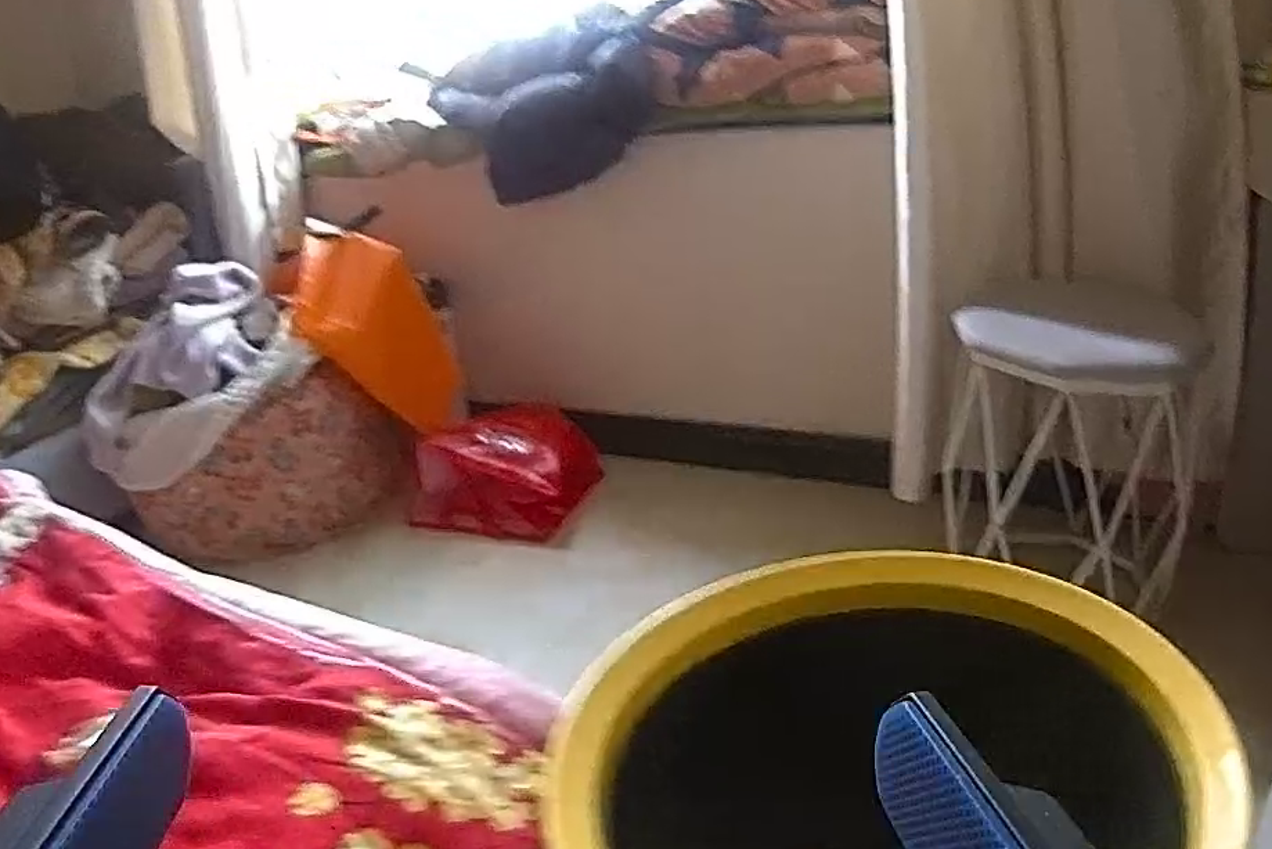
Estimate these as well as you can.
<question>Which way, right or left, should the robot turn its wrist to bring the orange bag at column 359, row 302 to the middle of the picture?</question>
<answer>left</answer>
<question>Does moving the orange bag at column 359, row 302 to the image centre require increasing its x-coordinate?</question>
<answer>yes</answer>
